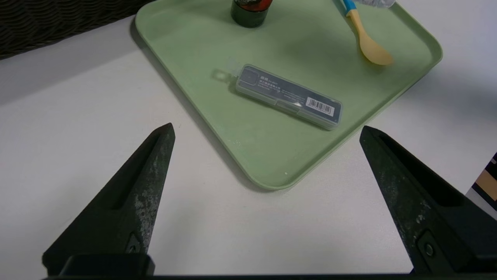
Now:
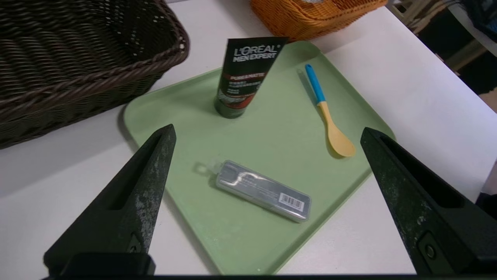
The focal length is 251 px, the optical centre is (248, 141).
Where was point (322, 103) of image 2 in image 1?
[352, 12]
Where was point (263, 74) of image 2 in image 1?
out of view
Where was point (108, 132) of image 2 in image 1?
[121, 40]
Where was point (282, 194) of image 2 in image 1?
[309, 99]
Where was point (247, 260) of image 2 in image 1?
[273, 163]
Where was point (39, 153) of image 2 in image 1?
[54, 59]
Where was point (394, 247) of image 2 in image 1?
[437, 160]
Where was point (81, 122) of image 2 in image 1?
[94, 31]
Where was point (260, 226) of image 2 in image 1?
[286, 132]
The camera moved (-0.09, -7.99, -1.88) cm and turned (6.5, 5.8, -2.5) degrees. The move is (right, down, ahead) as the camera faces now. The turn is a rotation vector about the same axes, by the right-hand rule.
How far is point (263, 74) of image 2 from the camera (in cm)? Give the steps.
Same point in image 1: out of view, so can't triangulate
Estimated depth ≈ 30.9 cm
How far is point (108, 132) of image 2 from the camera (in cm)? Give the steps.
Same point in image 1: (121, 40)
Lens distortion: small
Corrected for the turn = (121, 40) rotated by (-6.5, -5.8, 2.5) degrees = (97, 61)
Disparity in y = 61 − 132 = -71 px
Pixels from centre = 61 − 141 = -80 px
Depth = (focal length × move down − pixels from centre × move ahead) ÷ disparity = (251 × (-7.99) − (-80) × (-1.88)) ÷ (-71) = (-2005.49 − 150.4) ÷ (-71) = -2155.89 ÷ (-71) = 30.4 cm
